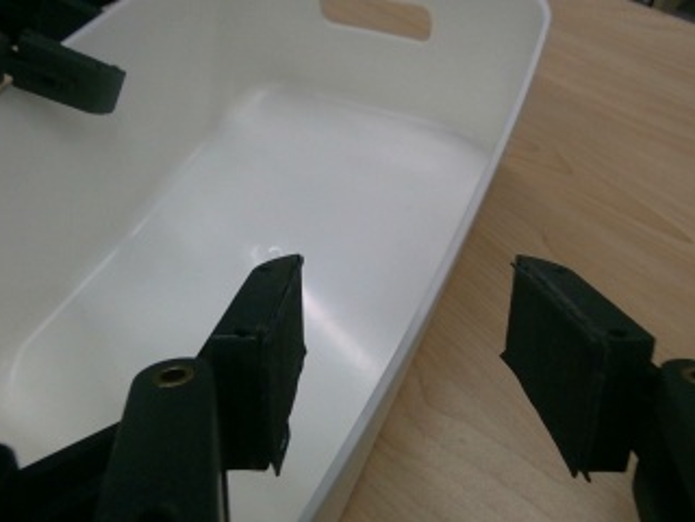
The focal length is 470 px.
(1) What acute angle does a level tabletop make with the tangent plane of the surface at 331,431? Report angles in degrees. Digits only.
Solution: 1
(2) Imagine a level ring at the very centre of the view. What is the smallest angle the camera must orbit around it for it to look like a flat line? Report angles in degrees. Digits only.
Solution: 56
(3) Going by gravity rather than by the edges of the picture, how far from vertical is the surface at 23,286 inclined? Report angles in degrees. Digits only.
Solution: 9
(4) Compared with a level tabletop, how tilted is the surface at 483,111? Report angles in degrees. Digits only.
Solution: 77
